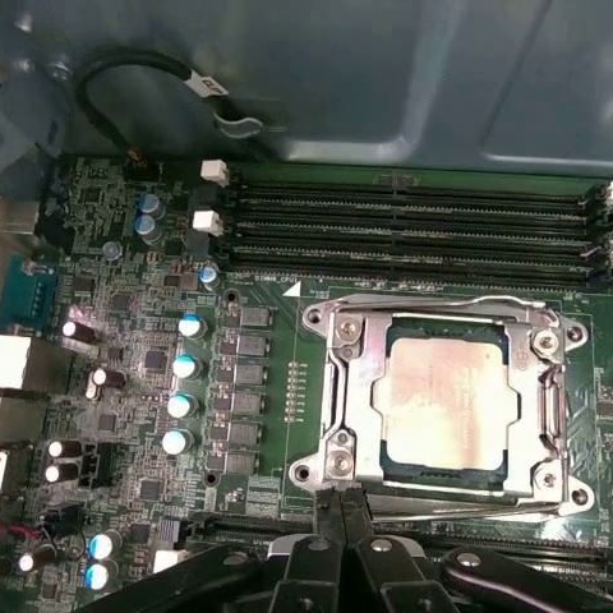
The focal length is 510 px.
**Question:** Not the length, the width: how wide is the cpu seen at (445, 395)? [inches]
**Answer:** Something like 1.9 in.

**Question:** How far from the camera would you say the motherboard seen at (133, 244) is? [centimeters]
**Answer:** 19.9 cm.

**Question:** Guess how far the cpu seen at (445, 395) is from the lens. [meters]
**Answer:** Looks like 0.172 m.

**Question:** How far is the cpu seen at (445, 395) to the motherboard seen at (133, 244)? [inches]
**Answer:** approx 5.1 in

